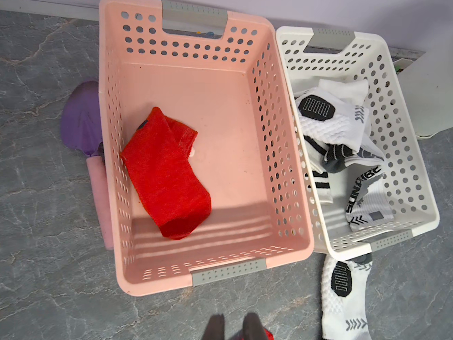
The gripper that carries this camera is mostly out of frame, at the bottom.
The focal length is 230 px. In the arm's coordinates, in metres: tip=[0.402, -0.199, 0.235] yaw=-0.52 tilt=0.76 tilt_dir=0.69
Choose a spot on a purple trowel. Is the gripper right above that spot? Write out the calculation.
Purple trowel: at (82, 119)
Going straight down, the gripper lands at: (185, 287)
Offset right in the picture ≈ -0.122 m
Offset up in the picture ≈ 0.178 m
Picture right, in the arm's axes = (cos(yaw), sin(yaw)) = (cos(-0.52), sin(-0.52)) = (0.868, -0.497)
Picture up, in the arm's axes = (-sin(yaw), cos(yaw)) = (0.497, 0.868)
Move = offset right * picture right + offset up * picture up = -0.122 * (0.868, -0.497) + 0.178 * (0.497, 0.868) = (-0.017, 0.215) m
Target = tip + move = (0.402, -0.199) + (-0.017, 0.215) = (0.385, 0.016) m
Distance to move = sqrt((-0.017)^2 + 0.215^2) = 0.216 m
Lined up (within 0.02 m)? 0.216 >= 0.02, so no
